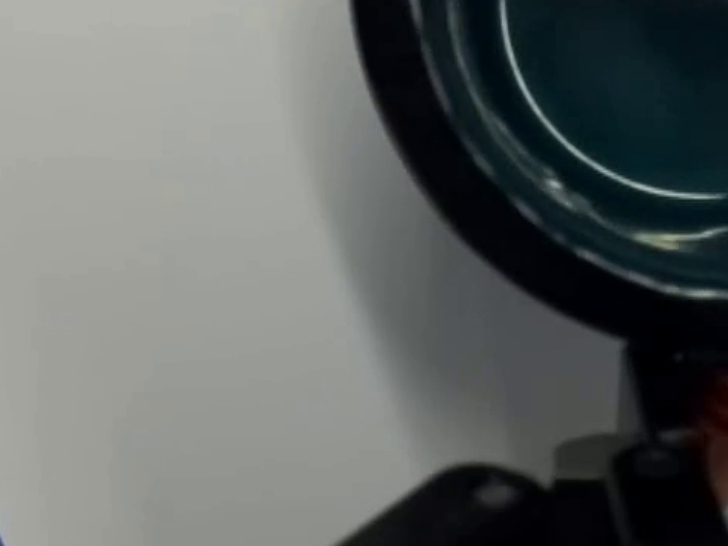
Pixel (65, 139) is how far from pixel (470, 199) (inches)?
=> 5.2
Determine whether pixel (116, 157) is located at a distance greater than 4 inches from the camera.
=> Yes
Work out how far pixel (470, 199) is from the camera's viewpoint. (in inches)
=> 5.7
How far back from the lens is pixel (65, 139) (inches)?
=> 9.8
